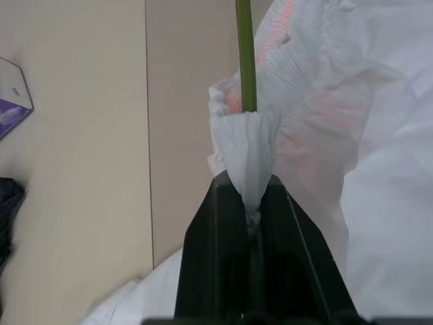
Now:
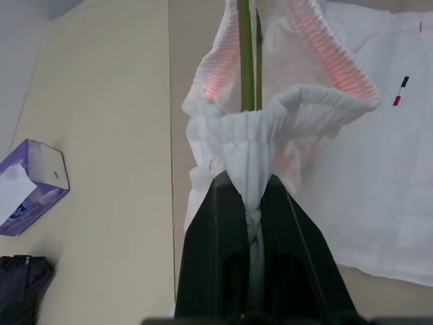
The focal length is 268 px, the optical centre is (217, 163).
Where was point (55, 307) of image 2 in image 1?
[28, 226]
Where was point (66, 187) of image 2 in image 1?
[29, 107]
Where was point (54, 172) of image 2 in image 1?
[13, 88]
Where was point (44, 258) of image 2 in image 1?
[11, 179]
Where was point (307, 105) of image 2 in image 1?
moved
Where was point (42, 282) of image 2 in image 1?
[12, 202]
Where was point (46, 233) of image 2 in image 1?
[12, 155]
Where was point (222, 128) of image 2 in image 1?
moved
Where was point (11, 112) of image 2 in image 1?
out of view
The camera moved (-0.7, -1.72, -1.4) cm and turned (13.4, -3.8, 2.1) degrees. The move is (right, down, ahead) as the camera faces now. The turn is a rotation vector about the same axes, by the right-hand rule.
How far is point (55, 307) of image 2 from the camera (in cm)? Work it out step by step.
Match in image 1: (28, 226)
Lens distortion: small
Without the rotation = (28, 226) rotated by (-13.4, 3.8, -2.1) degrees = (42, 300)
Parallax in x = 42 - 55 = -13 px
Pixels from centre = 42 - 217 = -175 px
Depth = (focal length * move right - pixels from centre * move ahead) / parallax = (268 * (-0.7) - (-175) * (-1.4)) / (-13) = (-187.6 - 245) / (-13) = -432.6 / (-13) = 33.3 cm
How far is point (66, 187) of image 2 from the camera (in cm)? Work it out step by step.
Match in image 1: (29, 107)
Lens distortion: small
Without the rotation = (29, 107) rotated by (-13.4, 3.8, -2.1) degrees = (57, 178)
Parallax in x = 57 - 66 = -9 px, too small to triangulate
Depth by eye ≈ 40.0 cm
